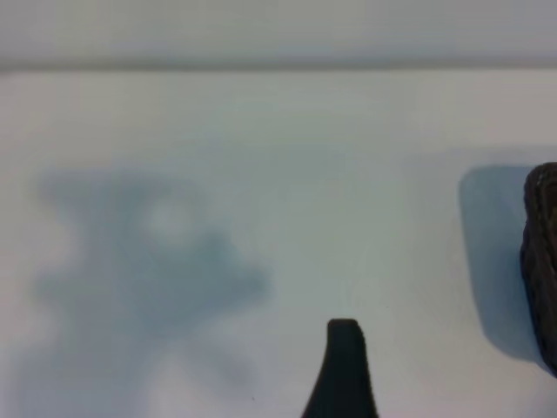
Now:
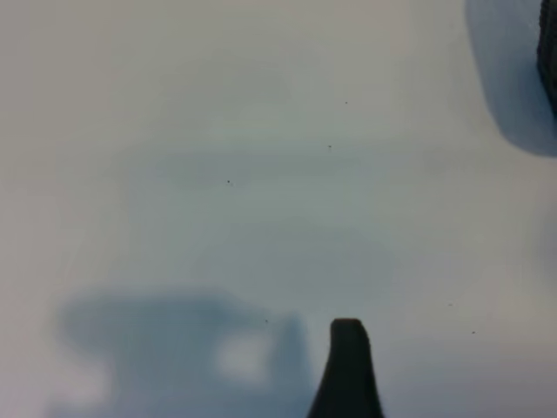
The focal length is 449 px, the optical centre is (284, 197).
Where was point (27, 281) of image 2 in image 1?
out of view
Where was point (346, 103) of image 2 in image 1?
[349, 293]
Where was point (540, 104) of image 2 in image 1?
[520, 301]
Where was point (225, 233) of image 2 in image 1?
out of view
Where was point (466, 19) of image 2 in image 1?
[460, 196]
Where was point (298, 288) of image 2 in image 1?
out of view
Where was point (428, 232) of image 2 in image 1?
out of view
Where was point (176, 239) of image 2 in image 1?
out of view
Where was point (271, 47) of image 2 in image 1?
[281, 222]
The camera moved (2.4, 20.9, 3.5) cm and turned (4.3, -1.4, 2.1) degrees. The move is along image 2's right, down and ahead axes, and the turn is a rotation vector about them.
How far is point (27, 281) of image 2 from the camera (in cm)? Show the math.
In image 1: out of view, so can't triangulate
Depth ≈ 30.9 cm
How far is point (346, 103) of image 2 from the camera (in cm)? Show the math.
In image 1: (349, 293)
Lens distortion: small
Without the rotation = (349, 293) rotated by (-4.3, 1.4, -2.1) degrees = (366, 327)
Parallax in y = 327 − 103 = 224 px
Pixels from centre = 327 − 197 = 130 px
Depth = (focal length × move down − pixels from centre × move ahead) / parallax = (449 × 20.9 − 130 × 3.5) / 224 = (9384.1 − 455) / 224 = 8929.1 / 224 = 39.9 cm
